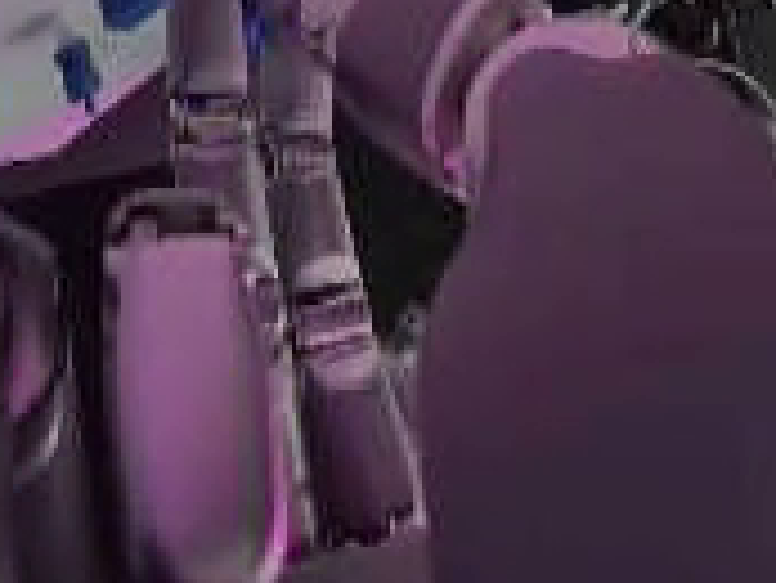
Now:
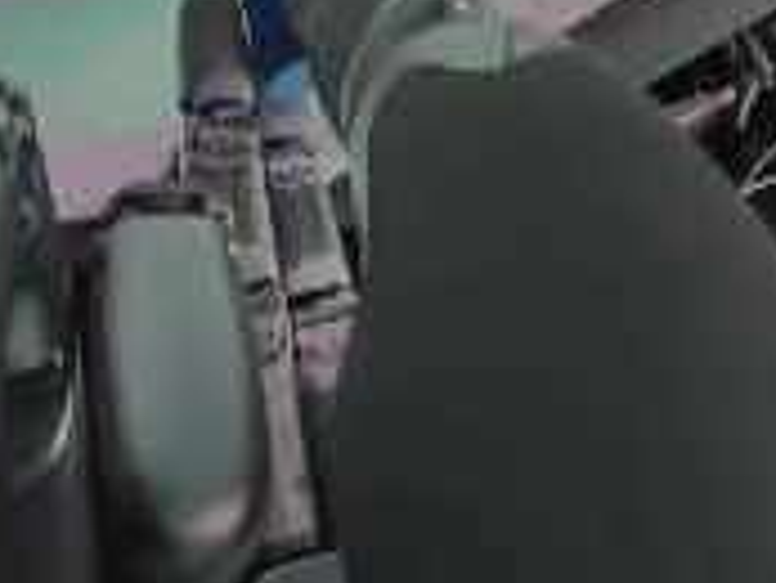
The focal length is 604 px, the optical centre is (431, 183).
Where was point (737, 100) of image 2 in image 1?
[630, 17]
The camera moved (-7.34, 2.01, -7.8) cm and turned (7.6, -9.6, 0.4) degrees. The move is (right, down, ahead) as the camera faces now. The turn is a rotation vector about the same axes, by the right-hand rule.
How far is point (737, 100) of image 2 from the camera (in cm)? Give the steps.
In image 1: (630, 17)
Lens distortion: too large to triangulate
Estimated depth ≈ 146.4 cm
